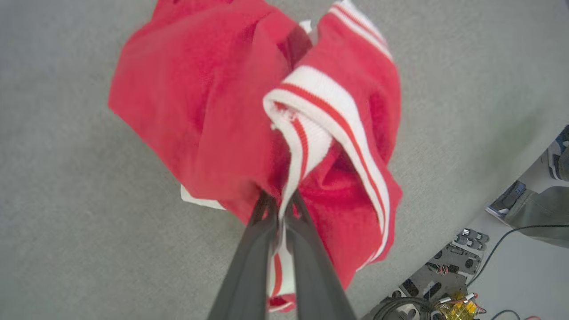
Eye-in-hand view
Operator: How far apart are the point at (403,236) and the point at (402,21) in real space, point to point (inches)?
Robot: Approximately 9.8 inches.
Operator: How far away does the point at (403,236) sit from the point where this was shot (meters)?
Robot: Roughly 0.263 meters.
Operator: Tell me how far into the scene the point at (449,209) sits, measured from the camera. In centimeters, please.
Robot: Its depth is about 27.5 centimeters.
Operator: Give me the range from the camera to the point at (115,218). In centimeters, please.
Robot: 19.0 centimeters.
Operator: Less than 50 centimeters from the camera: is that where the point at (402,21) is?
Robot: yes
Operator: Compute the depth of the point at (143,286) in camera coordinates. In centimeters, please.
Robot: Around 19.8 centimeters.
